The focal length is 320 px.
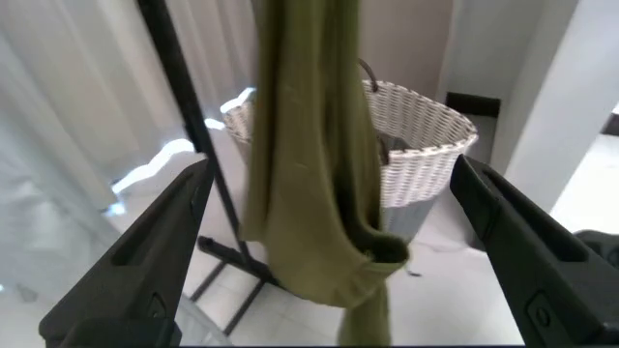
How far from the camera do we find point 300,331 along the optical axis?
0.784m

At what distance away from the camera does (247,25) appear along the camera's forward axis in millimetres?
1547

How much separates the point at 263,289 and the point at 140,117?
83.4cm

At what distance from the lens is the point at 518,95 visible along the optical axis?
857mm

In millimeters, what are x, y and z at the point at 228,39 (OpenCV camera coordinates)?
(-375, -655, 1506)

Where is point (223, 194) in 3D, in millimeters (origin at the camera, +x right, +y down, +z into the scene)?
(-192, 44, 729)

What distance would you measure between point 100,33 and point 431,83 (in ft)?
3.919

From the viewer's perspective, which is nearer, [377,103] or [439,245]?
[377,103]

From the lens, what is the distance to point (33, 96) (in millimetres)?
875

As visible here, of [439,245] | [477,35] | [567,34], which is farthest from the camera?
[477,35]

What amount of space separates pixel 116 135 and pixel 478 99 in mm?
1440

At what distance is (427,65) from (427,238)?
676 millimetres

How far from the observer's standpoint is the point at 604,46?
0.511 metres

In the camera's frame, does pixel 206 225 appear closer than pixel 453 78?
Yes

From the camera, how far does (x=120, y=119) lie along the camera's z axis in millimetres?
1149

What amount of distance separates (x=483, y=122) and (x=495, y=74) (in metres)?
0.198

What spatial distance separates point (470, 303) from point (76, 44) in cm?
135.7

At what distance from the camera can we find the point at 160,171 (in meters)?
1.297

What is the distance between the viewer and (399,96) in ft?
2.457

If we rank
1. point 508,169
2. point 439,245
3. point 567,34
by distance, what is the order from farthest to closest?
point 439,245
point 508,169
point 567,34

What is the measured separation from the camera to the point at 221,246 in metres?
0.961

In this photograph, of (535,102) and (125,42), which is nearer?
(535,102)

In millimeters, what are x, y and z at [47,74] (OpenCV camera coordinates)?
(-761, -297, 919)
